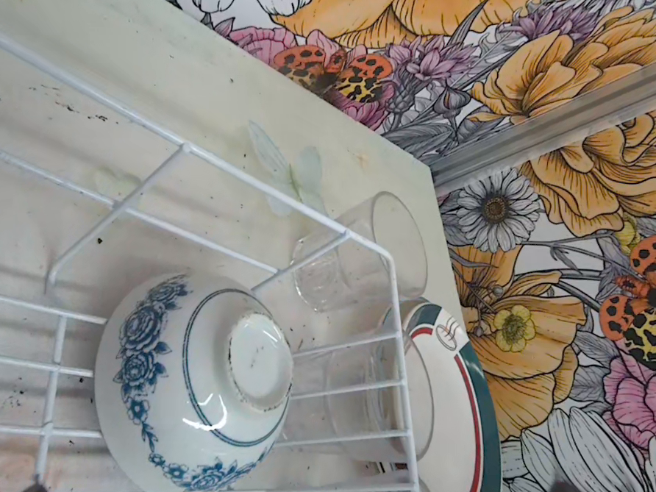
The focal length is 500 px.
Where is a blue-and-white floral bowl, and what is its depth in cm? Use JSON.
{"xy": [194, 365], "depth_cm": 22.6}
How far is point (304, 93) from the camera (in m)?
0.528
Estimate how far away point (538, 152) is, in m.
0.720
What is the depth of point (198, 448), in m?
0.219
